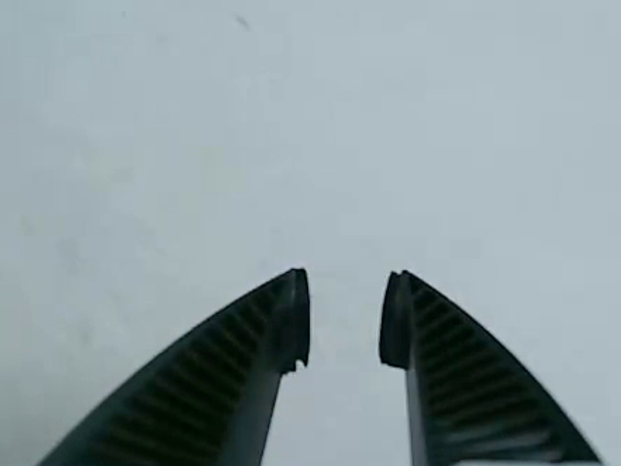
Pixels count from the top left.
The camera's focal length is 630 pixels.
Of the surface at 448,444 and the surface at 330,158, which one is farther from the camera? The surface at 330,158.
Depth estimate for the surface at 192,178, please. About 12.4 inches.
How distant is the surface at 531,401 from the surface at 568,79? About 11.3 inches.
Give the 3D distance separating the surface at 448,444 and the surface at 330,158. About 9.5 inches.
Which is nearer to the camera, would you say: the surface at 531,401 or the surface at 403,103? The surface at 531,401.
